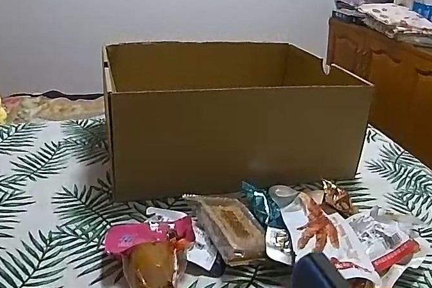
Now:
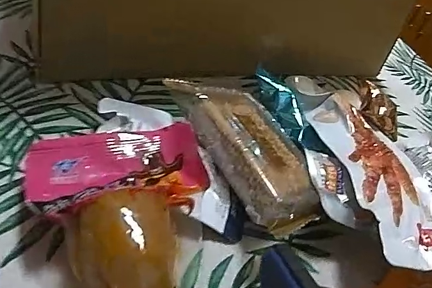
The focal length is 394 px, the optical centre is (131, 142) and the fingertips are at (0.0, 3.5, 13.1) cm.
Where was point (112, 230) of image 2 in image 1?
[143, 257]
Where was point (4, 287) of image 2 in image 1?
out of view
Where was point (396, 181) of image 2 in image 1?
[325, 237]
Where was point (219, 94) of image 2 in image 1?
[216, 201]
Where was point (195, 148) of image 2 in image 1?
[193, 228]
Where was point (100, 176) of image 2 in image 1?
[142, 241]
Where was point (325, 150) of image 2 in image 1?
[282, 226]
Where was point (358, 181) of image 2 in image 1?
[296, 239]
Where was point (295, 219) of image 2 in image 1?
[245, 258]
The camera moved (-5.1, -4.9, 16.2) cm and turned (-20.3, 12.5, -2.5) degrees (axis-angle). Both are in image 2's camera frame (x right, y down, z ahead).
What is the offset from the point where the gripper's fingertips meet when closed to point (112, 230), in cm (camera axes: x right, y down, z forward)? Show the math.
In image 1: (143, 257)
Lens distortion: small
With the camera's turn undone = (143, 257) rotated by (20.3, -12.5, 2.5) degrees = (55, 113)
Shift in y = 113 - 230 = -117 px
Pixels from centre = 113 - 142 = -29 px
Depth = (focal length * move down - pixels from centre * move ahead) / shift = (394 * (-4.9) - (-29) * 16.2) / (-117) = (-1930.6 - (-469.8)) / (-117) = -1460.8 / (-117) = 12.5 cm
Right of the camera = (x - centre x) * depth / focal length = (112 - 131) * 12.5 / 394 = -0.6 cm
Down from the camera = (y - centre y) * depth / focal length = (230 - 142) * 12.5 / 394 = 2.8 cm
Offset = (right, down, depth) - fingertips = (-0.6, 2.8, 12.5) - (0.0, 3.5, 13.1) = (-0.6, -0.7, -0.6) cm
Between the fingers? yes
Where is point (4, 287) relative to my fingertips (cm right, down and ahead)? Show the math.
In image 1: out of view, so can't triangulate
Depth ~ 14.5 cm
Right of the camera ~ -5.1 cm
Down from the camera ~ 5.8 cm
Offset = (right, down, depth) - fingertips = (-5.1, 5.8, 14.5) - (0.0, 3.5, 13.1) = (-5.1, 2.3, 1.4) cm
Between the fingers? no
